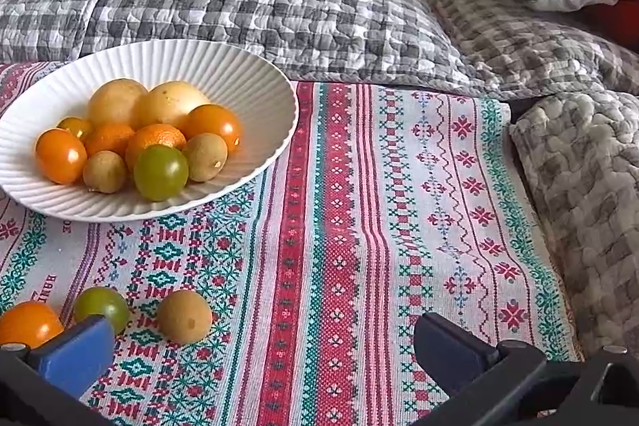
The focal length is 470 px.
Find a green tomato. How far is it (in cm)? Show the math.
Position in the image: (161, 167)
Endpoints: (151, 201), (169, 147)
Size in the image = √((169 − 151)² + (201 − 147)²) = 57 px
Physical size ≈ 3.0 cm
Depth = focal length × physical size ÷ size in the image = 470 × 3.0 ÷ 57 = 24.7 cm
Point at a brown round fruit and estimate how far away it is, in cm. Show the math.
Position in the image: (182, 313)
Endpoints: (166, 297), (202, 338)
Size in the image = √((202 − 166)² + (338 − 297)²) = 55 px
Physical size ≈ 2.6 cm
Depth = focal length × physical size ÷ size in the image = 470 × 2.6 ÷ 55 = 22.2 cm
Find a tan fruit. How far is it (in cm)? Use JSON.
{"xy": [112, 105], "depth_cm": 29.8}
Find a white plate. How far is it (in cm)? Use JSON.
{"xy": [237, 79], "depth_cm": 34.7}
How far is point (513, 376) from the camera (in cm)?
7.3
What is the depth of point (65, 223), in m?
0.271
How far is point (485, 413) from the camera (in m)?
0.063
